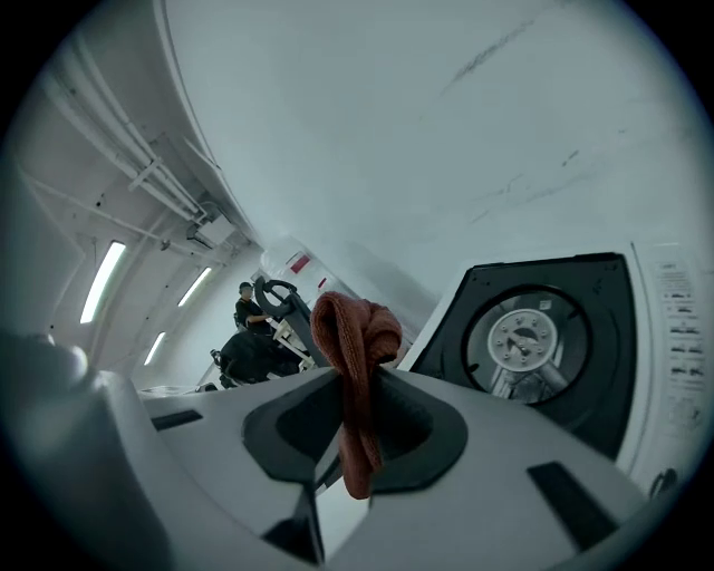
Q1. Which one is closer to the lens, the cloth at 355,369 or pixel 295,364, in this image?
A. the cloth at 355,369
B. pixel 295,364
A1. A

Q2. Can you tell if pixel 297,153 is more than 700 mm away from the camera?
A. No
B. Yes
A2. A

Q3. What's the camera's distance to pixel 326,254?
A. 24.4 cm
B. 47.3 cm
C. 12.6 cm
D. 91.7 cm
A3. D

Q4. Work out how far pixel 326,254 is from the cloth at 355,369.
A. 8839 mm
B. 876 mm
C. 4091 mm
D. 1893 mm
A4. B

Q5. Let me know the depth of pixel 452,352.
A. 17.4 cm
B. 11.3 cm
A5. A

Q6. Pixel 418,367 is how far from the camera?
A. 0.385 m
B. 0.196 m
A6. B

